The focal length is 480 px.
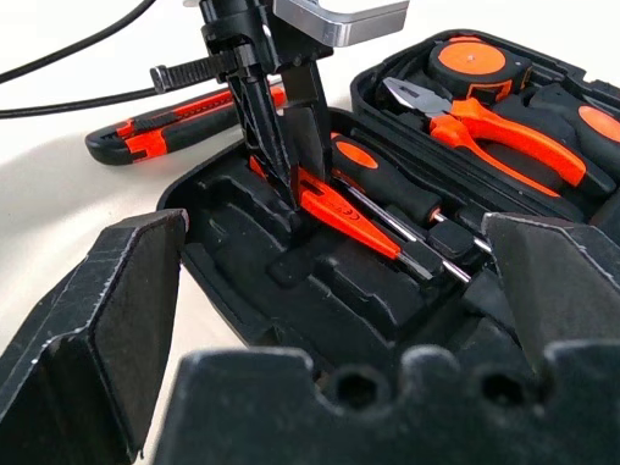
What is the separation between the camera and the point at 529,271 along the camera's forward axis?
0.085 meters

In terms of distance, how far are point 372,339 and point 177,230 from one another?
146mm

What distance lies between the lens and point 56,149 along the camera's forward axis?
0.326 meters

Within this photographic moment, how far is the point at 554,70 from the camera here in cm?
33.3

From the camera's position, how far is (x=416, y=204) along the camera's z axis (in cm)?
25.5

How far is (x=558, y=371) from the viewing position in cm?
5.0

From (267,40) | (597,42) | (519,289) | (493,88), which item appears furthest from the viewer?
(597,42)

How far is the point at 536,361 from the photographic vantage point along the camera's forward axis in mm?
82

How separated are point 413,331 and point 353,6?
0.461ft

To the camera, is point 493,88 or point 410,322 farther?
point 493,88

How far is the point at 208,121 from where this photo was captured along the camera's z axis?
32.7 centimetres

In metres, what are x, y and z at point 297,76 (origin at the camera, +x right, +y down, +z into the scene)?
(-0.006, -0.078, 0.239)

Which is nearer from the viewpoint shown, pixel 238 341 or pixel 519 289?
pixel 519 289

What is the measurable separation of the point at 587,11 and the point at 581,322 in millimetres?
489

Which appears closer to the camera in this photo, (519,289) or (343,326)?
(519,289)

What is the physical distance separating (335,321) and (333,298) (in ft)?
0.043

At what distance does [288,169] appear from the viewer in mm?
241

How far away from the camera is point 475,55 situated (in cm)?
33.3

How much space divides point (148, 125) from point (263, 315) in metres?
0.167

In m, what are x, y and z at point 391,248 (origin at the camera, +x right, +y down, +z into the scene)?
(0.039, 0.007, 0.235)

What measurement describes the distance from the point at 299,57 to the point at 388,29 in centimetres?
6.3

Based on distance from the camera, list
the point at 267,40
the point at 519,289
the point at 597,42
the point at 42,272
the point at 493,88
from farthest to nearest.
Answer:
the point at 597,42, the point at 493,88, the point at 42,272, the point at 267,40, the point at 519,289

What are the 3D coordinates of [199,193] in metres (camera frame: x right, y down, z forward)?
(-0.061, -0.022, 0.269)
